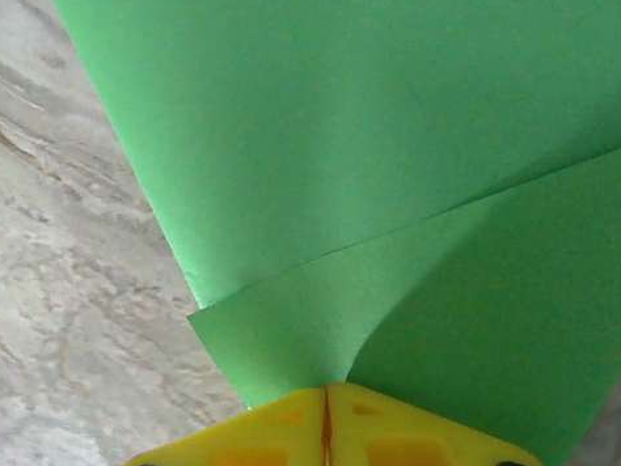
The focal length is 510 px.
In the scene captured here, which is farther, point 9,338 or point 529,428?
point 9,338

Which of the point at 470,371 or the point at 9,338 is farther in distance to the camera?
the point at 9,338

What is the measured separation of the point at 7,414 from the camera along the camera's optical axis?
13.1 cm

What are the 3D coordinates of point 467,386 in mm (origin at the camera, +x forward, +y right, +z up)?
(84, 26, -25)

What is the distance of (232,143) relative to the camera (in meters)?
0.090

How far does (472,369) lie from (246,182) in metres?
0.049

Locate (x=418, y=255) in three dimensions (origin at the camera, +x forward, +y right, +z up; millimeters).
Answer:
(82, 17, -4)

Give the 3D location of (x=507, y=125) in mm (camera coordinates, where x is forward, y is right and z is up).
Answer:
(74, 29, 16)

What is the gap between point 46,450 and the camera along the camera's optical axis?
0.419 ft

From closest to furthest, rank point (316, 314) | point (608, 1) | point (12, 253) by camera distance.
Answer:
point (608, 1)
point (316, 314)
point (12, 253)

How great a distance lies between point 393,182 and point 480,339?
29 mm

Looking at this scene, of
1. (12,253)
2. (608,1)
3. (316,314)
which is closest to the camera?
(608,1)

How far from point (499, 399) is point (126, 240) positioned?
0.078 metres

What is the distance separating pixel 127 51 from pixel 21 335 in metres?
0.074

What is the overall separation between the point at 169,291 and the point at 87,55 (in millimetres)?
50

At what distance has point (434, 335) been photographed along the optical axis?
0.084 meters

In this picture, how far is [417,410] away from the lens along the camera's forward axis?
8.0 cm

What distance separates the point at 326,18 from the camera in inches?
3.15

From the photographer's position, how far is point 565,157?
0.072m

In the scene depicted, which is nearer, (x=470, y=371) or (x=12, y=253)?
(x=470, y=371)

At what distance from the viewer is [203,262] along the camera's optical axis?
0.323ft

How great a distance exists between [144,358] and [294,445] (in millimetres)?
53

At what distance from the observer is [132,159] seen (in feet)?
0.334
